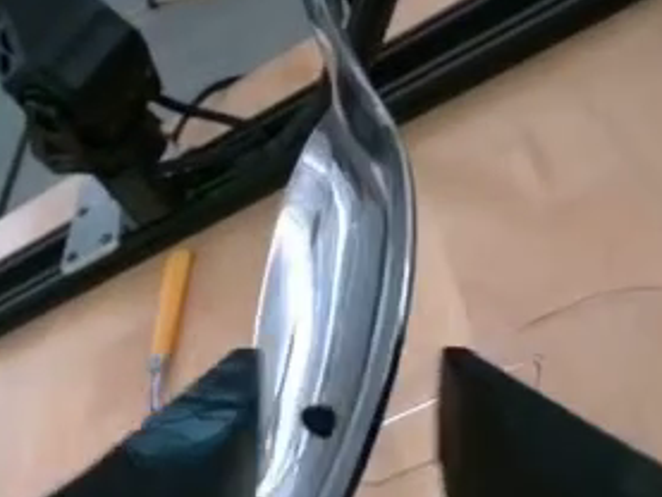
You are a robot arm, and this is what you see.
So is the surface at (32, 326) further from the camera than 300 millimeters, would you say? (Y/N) Y
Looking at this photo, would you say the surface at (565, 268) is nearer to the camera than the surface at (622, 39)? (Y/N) Y
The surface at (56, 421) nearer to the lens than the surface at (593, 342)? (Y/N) N
